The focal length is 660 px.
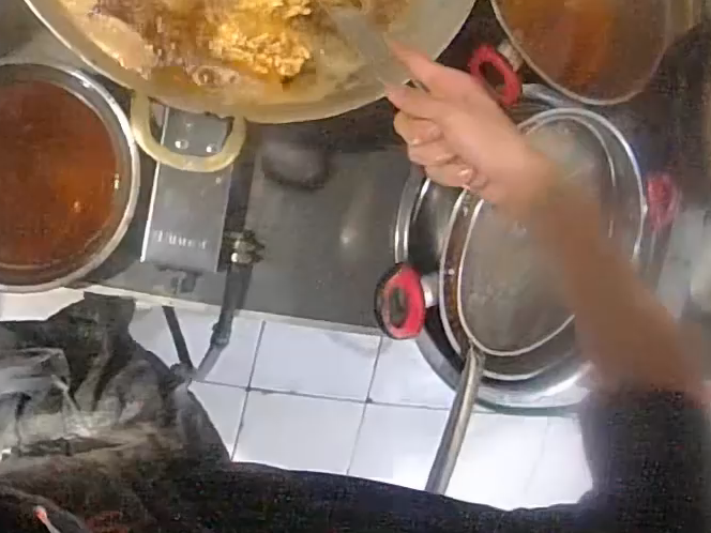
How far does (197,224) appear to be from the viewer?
71.7 cm

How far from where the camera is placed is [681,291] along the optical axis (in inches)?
39.58

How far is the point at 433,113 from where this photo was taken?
0.493 meters

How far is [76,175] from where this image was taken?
66.4 cm

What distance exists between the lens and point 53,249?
671 mm
